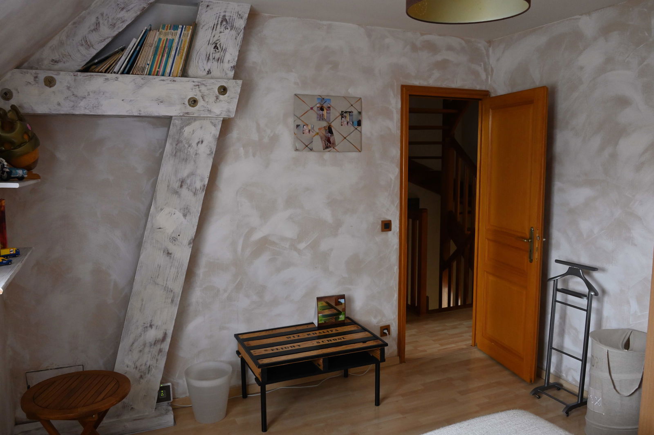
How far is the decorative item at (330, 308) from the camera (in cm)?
360.0
